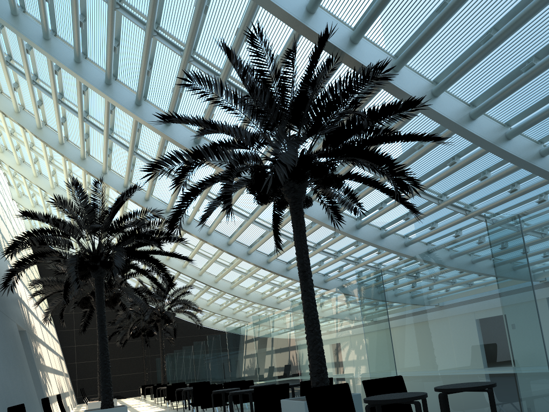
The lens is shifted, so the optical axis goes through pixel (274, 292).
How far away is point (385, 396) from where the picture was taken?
512cm

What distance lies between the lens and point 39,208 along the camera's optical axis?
1148 inches

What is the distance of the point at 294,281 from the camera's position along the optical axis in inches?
880

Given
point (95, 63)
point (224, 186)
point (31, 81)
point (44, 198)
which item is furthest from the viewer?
point (44, 198)

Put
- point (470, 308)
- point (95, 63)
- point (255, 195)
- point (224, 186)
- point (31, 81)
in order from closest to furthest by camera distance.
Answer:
point (470, 308), point (224, 186), point (255, 195), point (95, 63), point (31, 81)

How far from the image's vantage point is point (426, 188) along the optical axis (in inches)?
479

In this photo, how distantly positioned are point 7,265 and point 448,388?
48.1ft

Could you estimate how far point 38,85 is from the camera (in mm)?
15644

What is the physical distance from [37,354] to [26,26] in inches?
405

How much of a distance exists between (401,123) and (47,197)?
23.3m

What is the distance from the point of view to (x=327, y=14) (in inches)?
339

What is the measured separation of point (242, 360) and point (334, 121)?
32.6 ft

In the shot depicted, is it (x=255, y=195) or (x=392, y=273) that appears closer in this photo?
(x=392, y=273)

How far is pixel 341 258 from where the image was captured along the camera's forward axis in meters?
18.2

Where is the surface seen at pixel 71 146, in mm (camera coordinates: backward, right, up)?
(-18531, -8066, 5818)

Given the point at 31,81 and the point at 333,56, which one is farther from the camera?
the point at 31,81

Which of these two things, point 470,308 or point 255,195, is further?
point 255,195

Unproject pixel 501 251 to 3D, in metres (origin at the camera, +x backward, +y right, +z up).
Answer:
(-5.22, 2.53, 0.46)

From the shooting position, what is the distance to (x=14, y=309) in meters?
13.7

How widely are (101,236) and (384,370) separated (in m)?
7.89

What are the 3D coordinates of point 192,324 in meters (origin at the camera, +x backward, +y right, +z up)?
(-37.87, -6.62, -2.57)

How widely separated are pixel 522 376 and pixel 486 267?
1.51 metres

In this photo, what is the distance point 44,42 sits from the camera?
504 inches
